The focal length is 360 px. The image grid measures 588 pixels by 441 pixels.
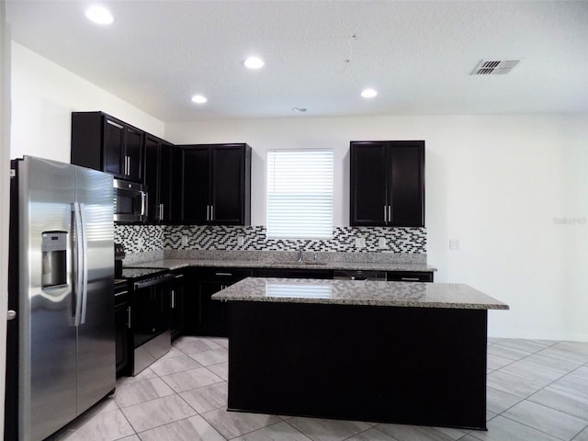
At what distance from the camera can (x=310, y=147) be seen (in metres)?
4.88

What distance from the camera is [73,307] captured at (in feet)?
8.00

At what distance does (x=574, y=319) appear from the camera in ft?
14.7

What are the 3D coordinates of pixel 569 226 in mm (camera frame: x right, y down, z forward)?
(3447, 75, 4527)

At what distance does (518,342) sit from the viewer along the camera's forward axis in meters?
4.38

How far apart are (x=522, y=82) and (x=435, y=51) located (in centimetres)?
123

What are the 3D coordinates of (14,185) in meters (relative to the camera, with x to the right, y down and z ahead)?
(-1.65, -0.21, 2.13)

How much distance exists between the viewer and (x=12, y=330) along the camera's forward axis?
2100 mm

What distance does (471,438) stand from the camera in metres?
2.33

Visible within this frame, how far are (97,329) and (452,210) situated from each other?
13.6 ft

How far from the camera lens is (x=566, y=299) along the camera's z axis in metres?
4.51

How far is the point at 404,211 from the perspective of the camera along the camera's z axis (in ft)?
14.4

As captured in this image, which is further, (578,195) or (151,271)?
(578,195)

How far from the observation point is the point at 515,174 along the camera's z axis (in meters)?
4.59

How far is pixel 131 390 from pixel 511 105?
4.91 metres

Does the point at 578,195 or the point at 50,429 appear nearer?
the point at 50,429

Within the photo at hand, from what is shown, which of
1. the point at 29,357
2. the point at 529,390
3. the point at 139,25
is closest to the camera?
the point at 29,357

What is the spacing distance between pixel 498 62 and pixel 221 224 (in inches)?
134

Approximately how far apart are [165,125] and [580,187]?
5.51 meters

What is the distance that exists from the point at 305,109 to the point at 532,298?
3.71 metres

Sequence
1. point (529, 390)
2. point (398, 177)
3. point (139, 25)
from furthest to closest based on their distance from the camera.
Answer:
point (398, 177) → point (529, 390) → point (139, 25)

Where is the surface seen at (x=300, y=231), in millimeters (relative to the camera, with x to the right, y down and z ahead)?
(94, 143, 4906)

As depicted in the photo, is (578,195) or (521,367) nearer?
(521,367)
